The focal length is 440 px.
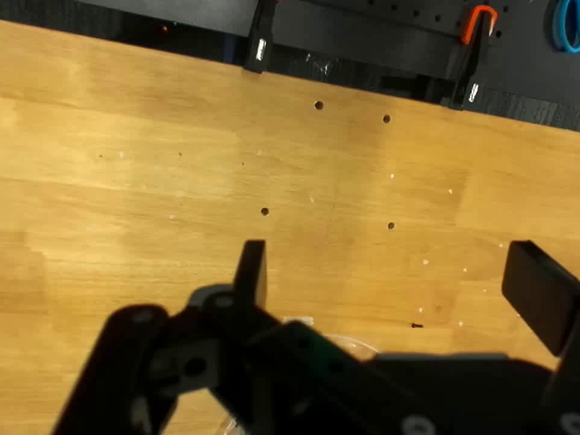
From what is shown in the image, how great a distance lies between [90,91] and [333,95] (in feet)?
0.818

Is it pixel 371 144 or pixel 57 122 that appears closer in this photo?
pixel 57 122

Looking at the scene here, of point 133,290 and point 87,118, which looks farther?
point 133,290

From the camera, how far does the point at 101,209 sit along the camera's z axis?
0.484m

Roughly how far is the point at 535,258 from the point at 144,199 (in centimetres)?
42.3

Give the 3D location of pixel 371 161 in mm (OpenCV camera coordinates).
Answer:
(97, -67, 525)

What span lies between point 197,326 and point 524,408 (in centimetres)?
7.4

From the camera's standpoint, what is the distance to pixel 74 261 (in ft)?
1.630

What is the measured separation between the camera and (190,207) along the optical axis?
0.501m

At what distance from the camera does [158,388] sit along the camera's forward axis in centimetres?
10.1

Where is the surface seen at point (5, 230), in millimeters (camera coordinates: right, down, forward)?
(-294, 13, 475)

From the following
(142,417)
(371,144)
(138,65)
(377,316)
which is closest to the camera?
(142,417)

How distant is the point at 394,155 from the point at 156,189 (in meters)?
0.277

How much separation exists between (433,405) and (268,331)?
3.7 centimetres

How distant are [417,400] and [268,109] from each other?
0.440 m

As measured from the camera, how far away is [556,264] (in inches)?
5.22

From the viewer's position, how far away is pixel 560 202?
1.947ft

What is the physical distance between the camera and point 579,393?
0.072 meters

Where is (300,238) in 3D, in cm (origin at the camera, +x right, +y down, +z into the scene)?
(1.3, 2.5, 53.6)

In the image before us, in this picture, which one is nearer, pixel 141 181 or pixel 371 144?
pixel 141 181

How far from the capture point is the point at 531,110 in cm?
146.7

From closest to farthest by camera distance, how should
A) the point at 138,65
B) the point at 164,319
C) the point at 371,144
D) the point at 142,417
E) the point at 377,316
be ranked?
the point at 142,417 < the point at 164,319 < the point at 138,65 < the point at 371,144 < the point at 377,316

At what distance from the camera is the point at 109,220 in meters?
0.490
